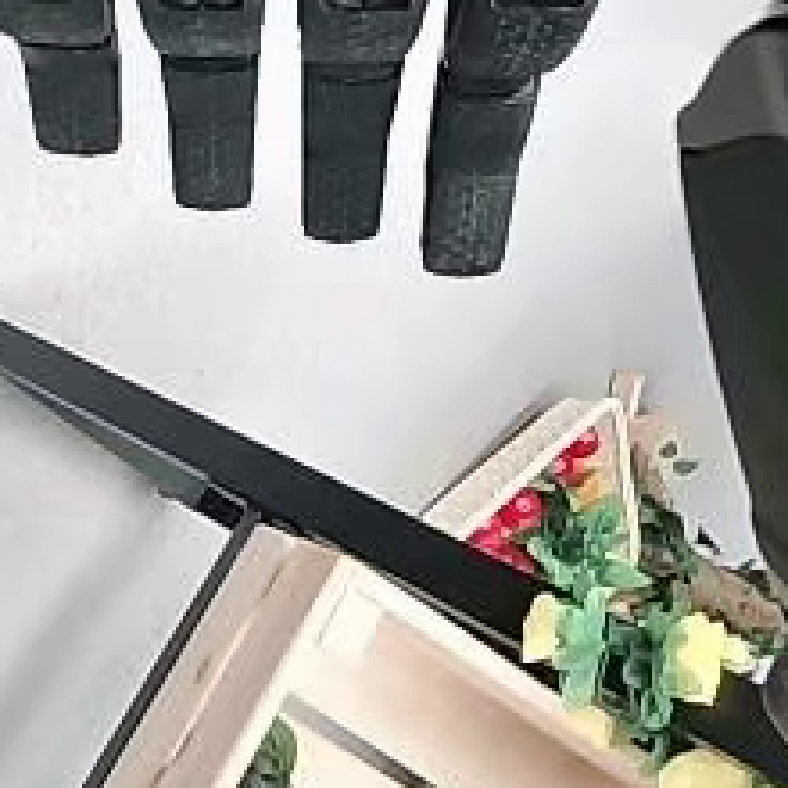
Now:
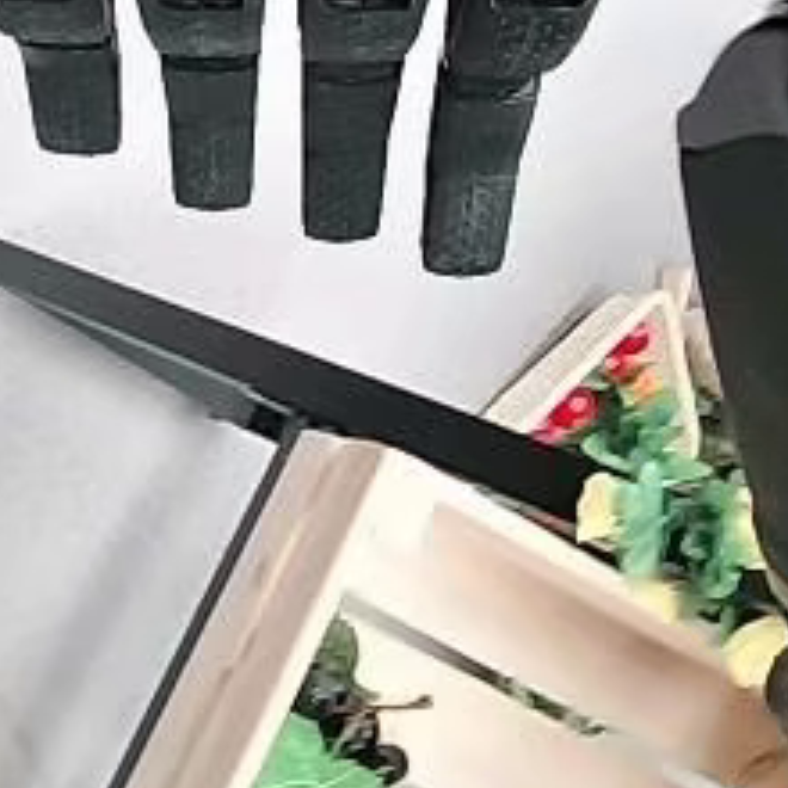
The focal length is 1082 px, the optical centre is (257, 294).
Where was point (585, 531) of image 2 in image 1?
[528, 652]
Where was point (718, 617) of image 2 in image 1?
[650, 746]
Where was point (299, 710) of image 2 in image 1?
out of view
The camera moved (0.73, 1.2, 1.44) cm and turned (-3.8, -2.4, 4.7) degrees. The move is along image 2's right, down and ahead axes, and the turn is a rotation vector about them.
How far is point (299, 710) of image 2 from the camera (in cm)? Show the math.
Same point in image 1: out of view, so can't triangulate
Depth by eye ~ 41.1 cm
